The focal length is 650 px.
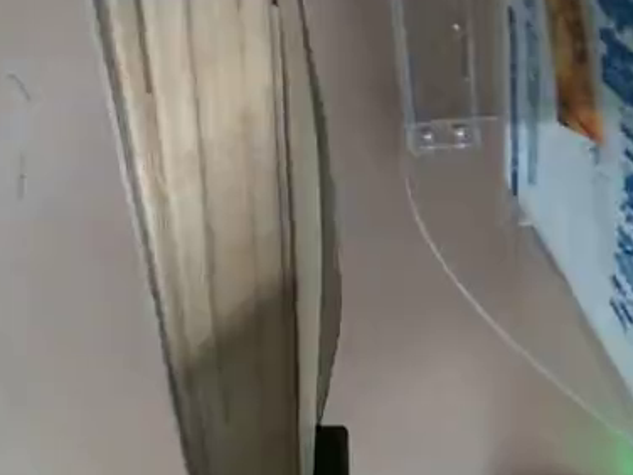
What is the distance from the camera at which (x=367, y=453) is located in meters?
0.621

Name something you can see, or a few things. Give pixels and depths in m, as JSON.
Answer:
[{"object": "book", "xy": [221, 238], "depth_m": 0.085}]

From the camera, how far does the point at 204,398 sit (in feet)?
0.295

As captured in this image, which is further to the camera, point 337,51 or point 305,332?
point 337,51

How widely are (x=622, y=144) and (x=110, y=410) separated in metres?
0.584

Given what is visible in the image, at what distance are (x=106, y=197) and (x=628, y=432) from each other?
1.533 ft

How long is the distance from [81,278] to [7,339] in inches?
4.94

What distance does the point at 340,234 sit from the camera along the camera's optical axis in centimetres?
47.4

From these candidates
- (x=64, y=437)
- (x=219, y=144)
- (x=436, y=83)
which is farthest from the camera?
(x=64, y=437)

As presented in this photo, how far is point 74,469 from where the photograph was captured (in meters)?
0.726

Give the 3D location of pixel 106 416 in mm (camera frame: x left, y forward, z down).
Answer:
(208, 656, 178)

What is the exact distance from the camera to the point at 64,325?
0.586 meters

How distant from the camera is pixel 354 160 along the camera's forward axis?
436mm

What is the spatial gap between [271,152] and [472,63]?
32.4cm

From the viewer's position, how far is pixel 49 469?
735mm

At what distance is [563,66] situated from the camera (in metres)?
0.217

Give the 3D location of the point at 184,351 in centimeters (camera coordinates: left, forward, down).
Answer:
(1.8, 8.8, 1.5)

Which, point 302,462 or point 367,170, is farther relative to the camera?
point 367,170
